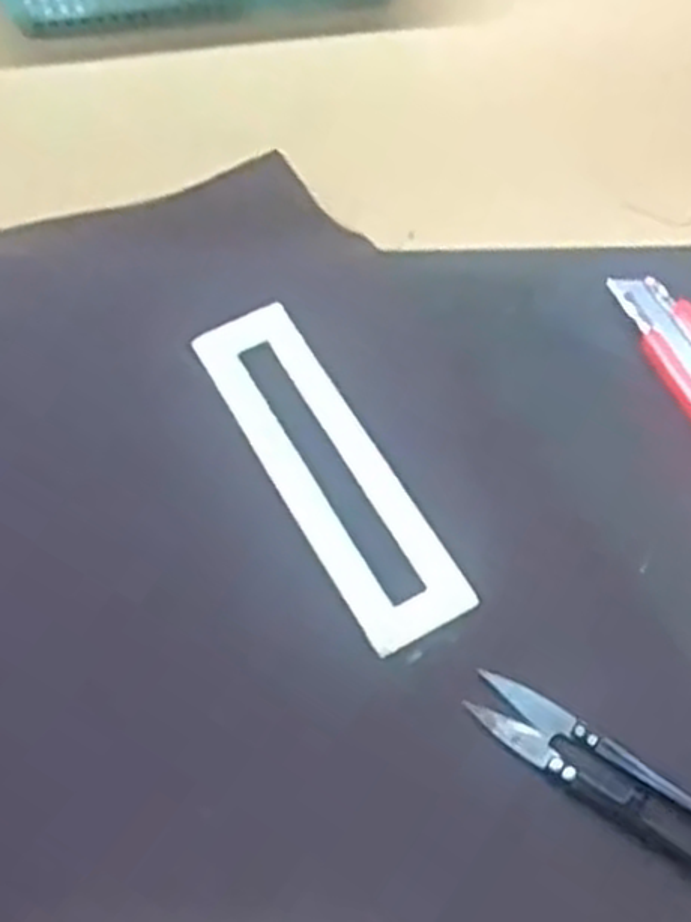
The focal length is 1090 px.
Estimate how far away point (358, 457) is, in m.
0.418
